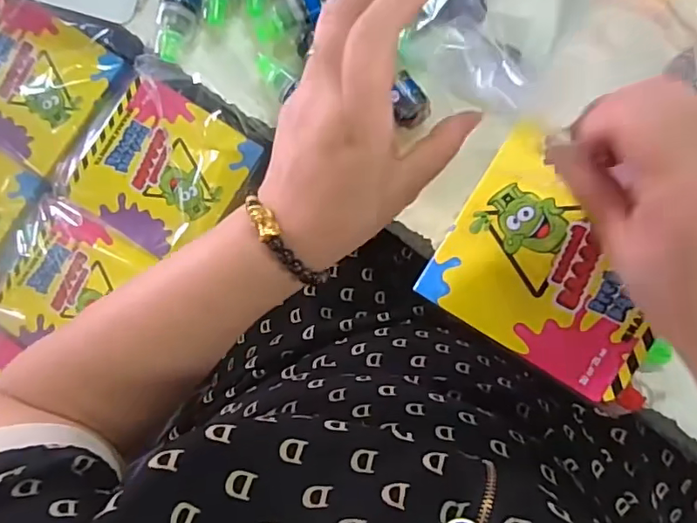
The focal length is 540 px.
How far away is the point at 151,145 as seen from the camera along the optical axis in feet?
1.539

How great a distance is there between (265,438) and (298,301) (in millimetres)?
235

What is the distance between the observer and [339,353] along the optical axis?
1.423 ft

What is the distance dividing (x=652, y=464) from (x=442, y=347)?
0.203 meters

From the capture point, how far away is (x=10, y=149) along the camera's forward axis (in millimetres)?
484

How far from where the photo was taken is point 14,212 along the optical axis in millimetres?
494

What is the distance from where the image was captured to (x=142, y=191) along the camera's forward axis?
1.532 feet

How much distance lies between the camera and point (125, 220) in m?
0.467

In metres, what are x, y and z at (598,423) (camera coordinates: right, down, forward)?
(0.200, 0.130, 0.437)

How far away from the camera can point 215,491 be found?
21.2cm

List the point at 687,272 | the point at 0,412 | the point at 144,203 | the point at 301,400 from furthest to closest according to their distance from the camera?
the point at 144,203 → the point at 301,400 → the point at 0,412 → the point at 687,272

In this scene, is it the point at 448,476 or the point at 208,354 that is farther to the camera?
the point at 208,354

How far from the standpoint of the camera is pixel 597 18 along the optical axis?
14.10 inches

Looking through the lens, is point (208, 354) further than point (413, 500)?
Yes

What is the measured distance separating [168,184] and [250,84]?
11.2 centimetres

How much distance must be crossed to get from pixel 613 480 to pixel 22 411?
0.412 m

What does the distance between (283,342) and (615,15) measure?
34.1 centimetres

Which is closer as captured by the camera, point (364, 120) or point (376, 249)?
point (364, 120)

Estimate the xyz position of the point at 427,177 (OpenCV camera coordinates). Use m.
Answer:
(0.040, -0.043, 0.281)

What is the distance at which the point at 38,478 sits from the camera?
235 millimetres

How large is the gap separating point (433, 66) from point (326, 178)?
204mm

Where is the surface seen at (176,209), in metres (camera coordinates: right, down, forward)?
(-0.151, -0.046, 0.467)

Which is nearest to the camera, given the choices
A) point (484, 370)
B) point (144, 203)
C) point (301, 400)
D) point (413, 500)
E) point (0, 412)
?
point (413, 500)
